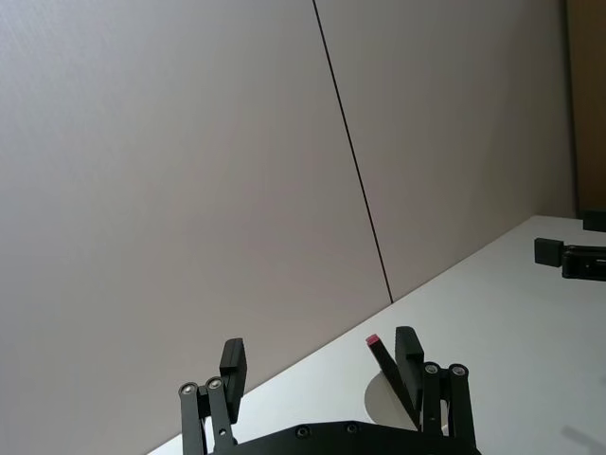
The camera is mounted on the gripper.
Distance of point (x=120, y=391) from the lens (centimetres)? Leave out the unit. -> 48.2
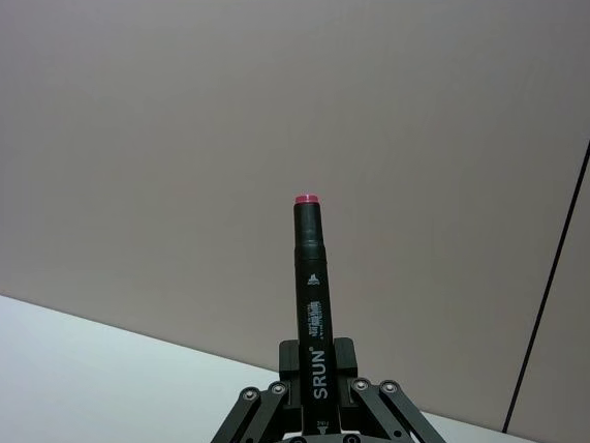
Distance of the black pen at (x=312, y=284) from the lens (centimetres)? Leave out the unit. -> 16.0
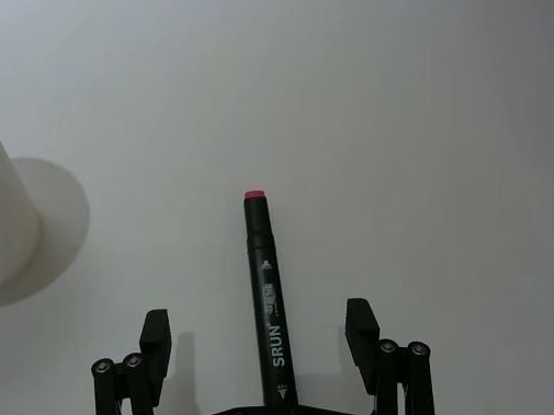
Distance of the white table at (x=470, y=93) from the lens (centimetres)? Leave out the unit. -> 33.2
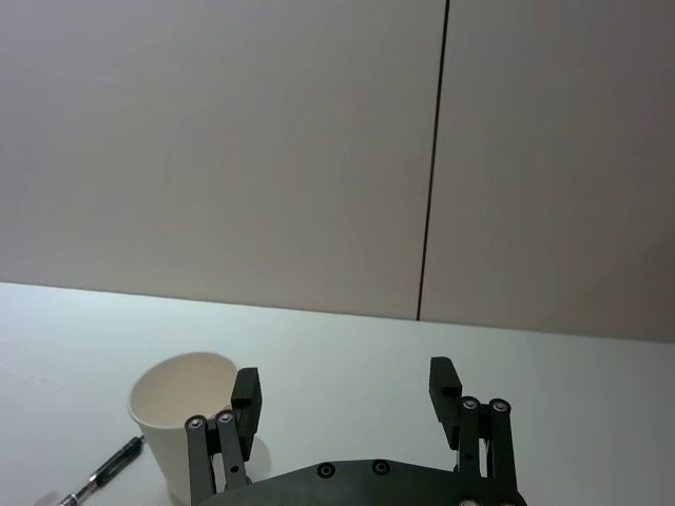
Distance of the pen at (x=107, y=474) from the lens (centimetres)? Leave out the unit. -> 39.1
